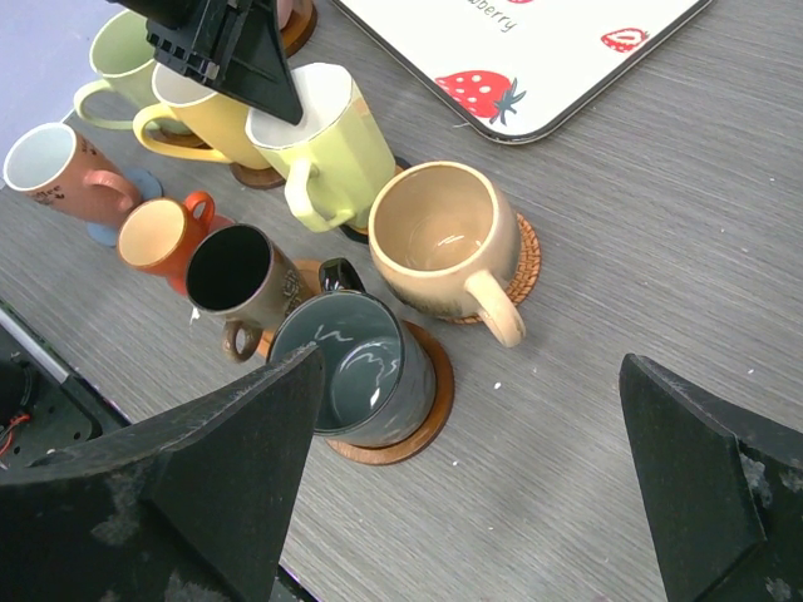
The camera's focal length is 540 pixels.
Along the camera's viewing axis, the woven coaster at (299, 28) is 56.5 centimeters out.
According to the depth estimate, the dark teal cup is 30.5 centimeters from the camera.
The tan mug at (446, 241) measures 9.4 centimeters across.
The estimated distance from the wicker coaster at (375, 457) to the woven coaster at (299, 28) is 45.1 centimeters.
